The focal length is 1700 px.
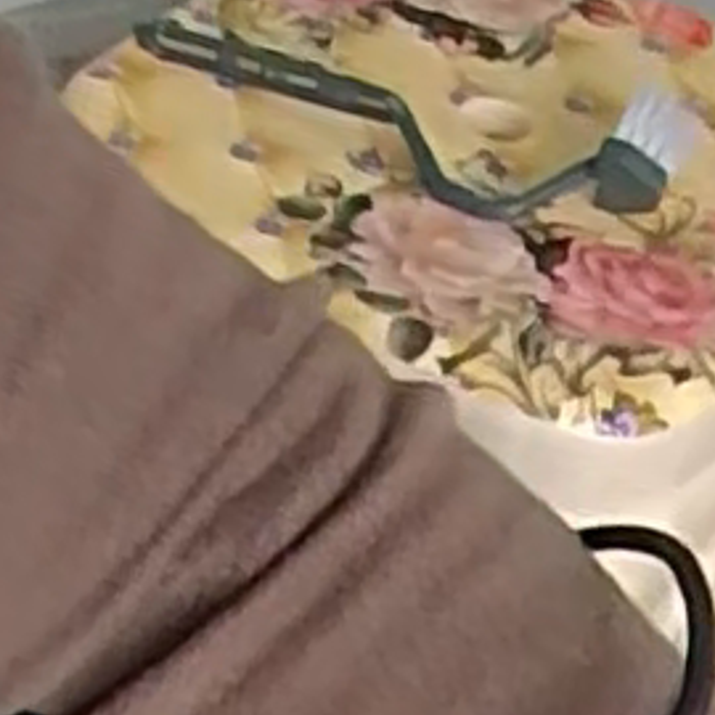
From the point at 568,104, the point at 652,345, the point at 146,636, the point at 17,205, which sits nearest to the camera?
the point at 17,205

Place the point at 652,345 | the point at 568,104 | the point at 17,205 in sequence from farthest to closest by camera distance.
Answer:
the point at 568,104 → the point at 652,345 → the point at 17,205

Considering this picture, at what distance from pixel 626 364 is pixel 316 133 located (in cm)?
15.6

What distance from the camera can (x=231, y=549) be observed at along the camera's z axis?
0.945ft

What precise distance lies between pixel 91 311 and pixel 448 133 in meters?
0.373

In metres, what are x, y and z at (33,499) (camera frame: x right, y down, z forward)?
(-0.053, 0.023, 0.274)

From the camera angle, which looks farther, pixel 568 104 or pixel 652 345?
pixel 568 104

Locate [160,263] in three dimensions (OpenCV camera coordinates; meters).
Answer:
(-0.034, -0.016, 0.292)

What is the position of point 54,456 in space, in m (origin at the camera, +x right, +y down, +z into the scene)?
(-0.049, 0.016, 0.274)

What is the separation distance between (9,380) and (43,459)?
15mm

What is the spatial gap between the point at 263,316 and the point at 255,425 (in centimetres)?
2.1

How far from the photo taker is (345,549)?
28.5cm

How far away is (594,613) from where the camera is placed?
0.300 m

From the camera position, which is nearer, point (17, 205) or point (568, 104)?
point (17, 205)

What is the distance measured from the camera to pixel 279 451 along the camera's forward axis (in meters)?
0.292

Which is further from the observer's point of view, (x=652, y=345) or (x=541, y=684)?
(x=652, y=345)

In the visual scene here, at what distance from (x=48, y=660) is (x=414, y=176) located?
1.146 feet

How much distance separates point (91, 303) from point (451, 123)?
15.05 inches

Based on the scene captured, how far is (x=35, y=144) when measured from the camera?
0.277 m

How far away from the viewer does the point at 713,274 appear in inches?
23.28

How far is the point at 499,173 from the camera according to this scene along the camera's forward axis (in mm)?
623

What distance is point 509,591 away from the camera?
0.291m

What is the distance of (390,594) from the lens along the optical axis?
0.282 meters
